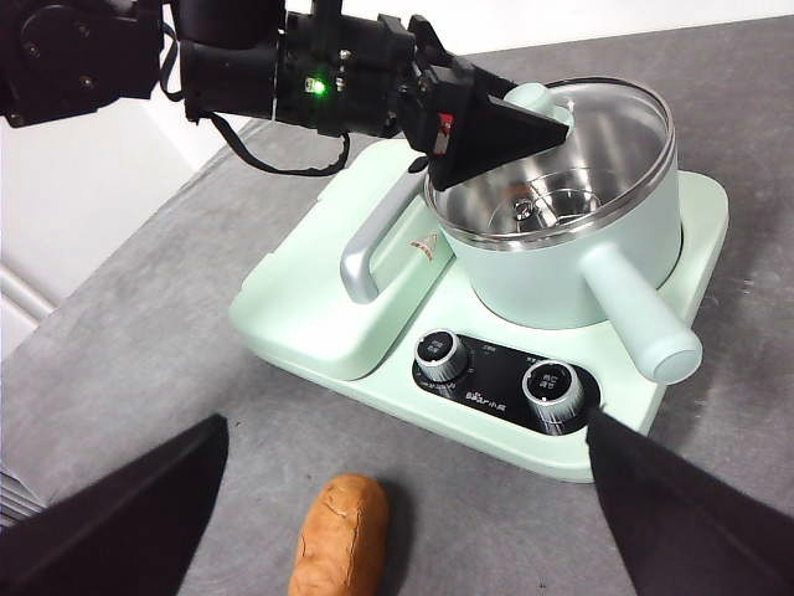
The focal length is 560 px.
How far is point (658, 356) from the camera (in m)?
0.268
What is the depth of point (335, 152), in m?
0.805
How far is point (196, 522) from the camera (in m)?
0.108
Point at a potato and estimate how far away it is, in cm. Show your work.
Position in the image: (340, 534)
Edge pixels: (300, 532), (385, 542)
Apparent size = √((385 - 300)² + (542 - 532)²) = 86 px
Real size ≈ 5.7 cm
Depth = focal length × real size / apparent size = 560 × 5.7 / 86 = 37.1 cm
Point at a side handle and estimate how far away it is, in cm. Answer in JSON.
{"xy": [646, 330], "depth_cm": 27.6}
